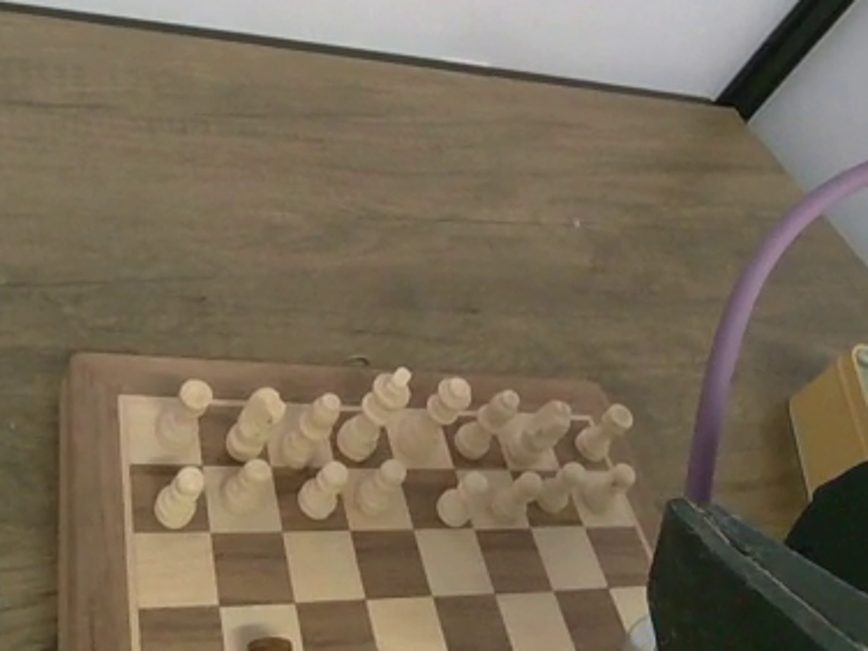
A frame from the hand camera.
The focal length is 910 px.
Prompt: Relative to the gripper's current aim, how far over and up or down is the board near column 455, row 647? (Unit: centimeters) Number only. Positive means right and up.
Response: [5.4, -23.1]

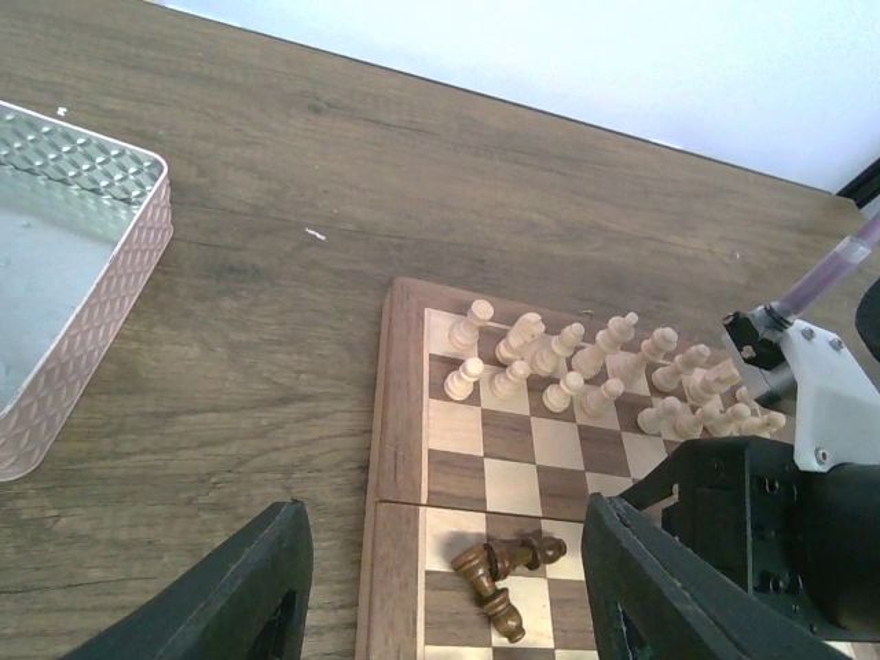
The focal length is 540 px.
Prompt: Relative to the gripper's current aim, how far over and up or down is the tray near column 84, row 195? (Unit: centimeters) Number only. Positive means right and up.
Response: [-21.4, 1.4]

